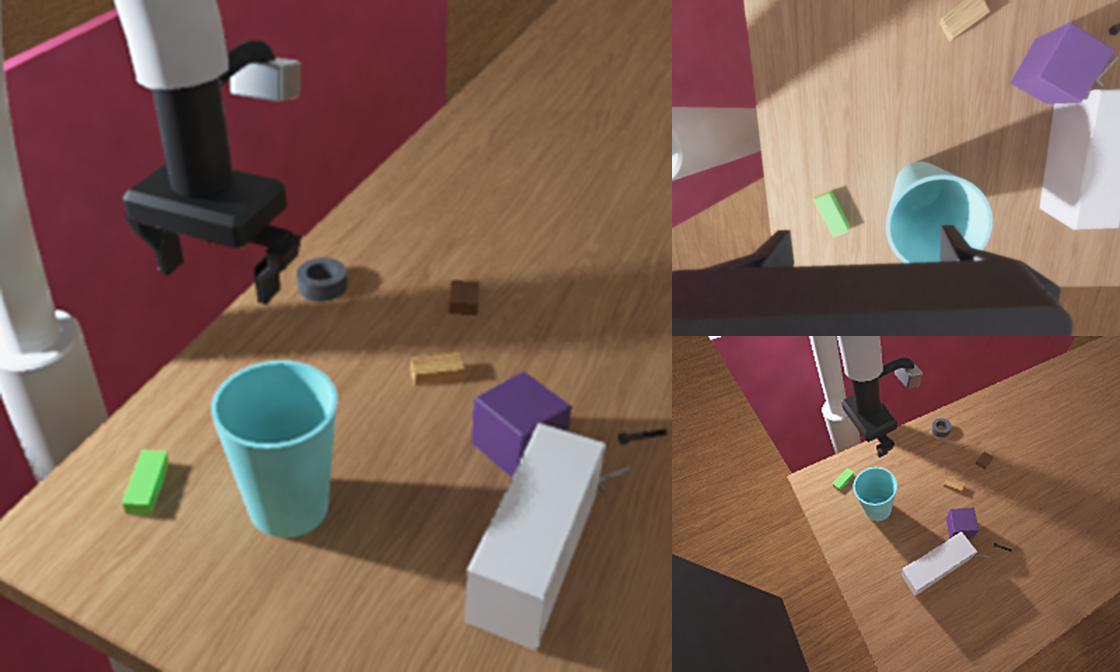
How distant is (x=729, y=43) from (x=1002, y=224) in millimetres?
867

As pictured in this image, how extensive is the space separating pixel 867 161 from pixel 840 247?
12.7 cm

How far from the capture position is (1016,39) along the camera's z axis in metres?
0.269

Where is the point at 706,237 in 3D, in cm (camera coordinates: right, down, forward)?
(-105.3, 38.5, 127.7)

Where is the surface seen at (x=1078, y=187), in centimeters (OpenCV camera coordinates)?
(19.3, 2.1, 25.5)

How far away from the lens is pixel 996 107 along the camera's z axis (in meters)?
0.286

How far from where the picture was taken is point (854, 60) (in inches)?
10.44

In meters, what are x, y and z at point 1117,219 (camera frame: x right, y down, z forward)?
(0.239, 0.056, 0.261)

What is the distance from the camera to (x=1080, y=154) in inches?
9.90

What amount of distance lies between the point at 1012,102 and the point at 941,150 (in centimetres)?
9.9

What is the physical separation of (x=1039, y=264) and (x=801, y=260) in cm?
33.6

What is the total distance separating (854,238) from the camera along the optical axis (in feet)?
1.043

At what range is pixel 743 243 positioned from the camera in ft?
4.253

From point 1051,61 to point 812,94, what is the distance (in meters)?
0.248

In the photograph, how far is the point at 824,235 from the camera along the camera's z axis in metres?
0.315

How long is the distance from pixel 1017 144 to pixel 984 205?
0.142m

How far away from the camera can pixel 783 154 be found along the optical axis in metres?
0.286

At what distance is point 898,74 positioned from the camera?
271mm
